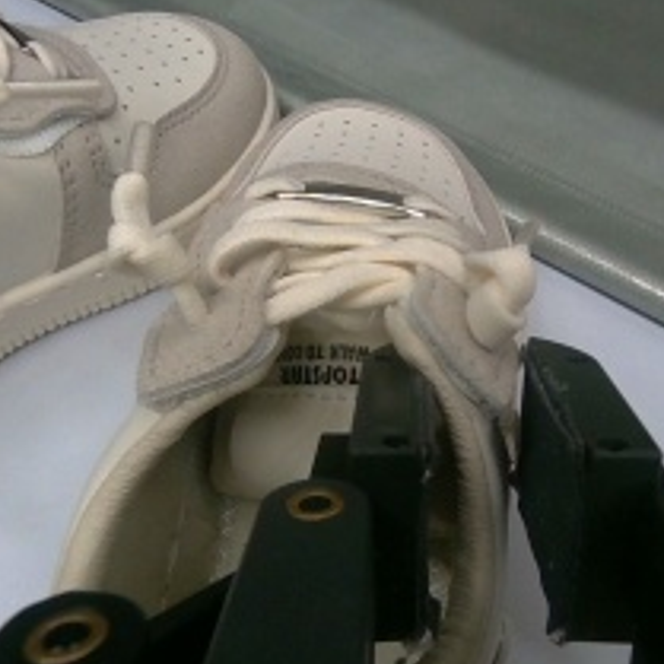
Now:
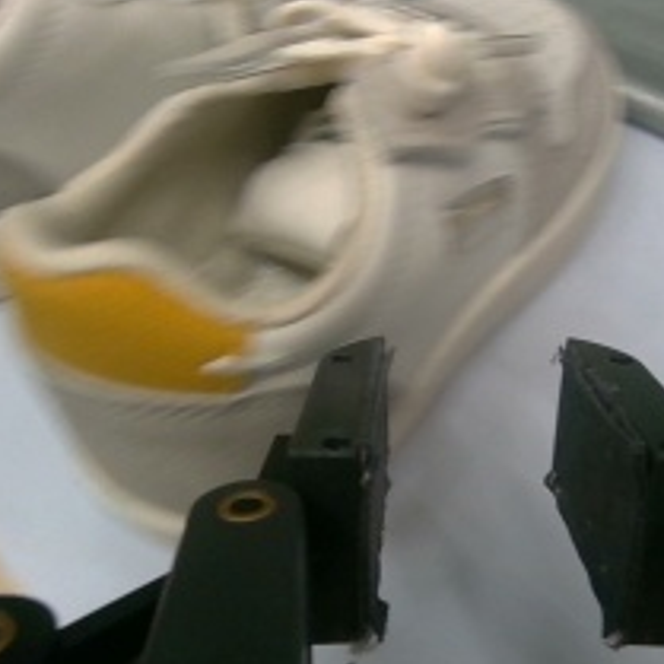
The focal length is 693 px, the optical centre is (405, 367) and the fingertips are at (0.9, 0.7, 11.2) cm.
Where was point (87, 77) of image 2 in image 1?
out of view
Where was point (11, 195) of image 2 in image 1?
out of view
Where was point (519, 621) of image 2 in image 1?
out of view
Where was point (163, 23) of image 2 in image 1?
[2, 183]
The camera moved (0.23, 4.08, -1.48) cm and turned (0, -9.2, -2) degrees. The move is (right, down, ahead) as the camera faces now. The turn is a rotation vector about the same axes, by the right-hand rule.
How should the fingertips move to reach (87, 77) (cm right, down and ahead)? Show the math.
Match in image 1: out of view, so can't triangulate
Depth ≈ 14.9 cm
Right of the camera = (x - centre x) × depth / focal length = (87 - 405) × 14.9 / 693 = -6.8 cm
Down from the camera = (y - centre y) × depth / focal length = (77 - 367) × 14.9 / 693 = -6.2 cm
From the fingertips = (right, down, depth) - fingertips = (-6.8, -6.2, 14.9) - (0.9, 0.7, 11.2) = (-7.7, -6.9, 3.7) cm
Would closing now pinch that exact spot? no
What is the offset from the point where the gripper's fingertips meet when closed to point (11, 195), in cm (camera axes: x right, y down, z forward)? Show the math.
Match in image 1: out of view, so can't triangulate
Depth ≈ 15.5 cm
Right of the camera = (x - centre x) × depth / focal length = (11 - 405) × 15.5 / 693 = -8.8 cm
Down from the camera = (y - centre y) × depth / focal length = (195 - 367) × 15.5 / 693 = -3.8 cm
From the fingertips = (right, down, depth) - fingertips = (-8.8, -3.8, 15.5) - (0.9, 0.7, 11.2) = (-9.7, -4.5, 4.3) cm
Would closing now pinch that exact spot? no
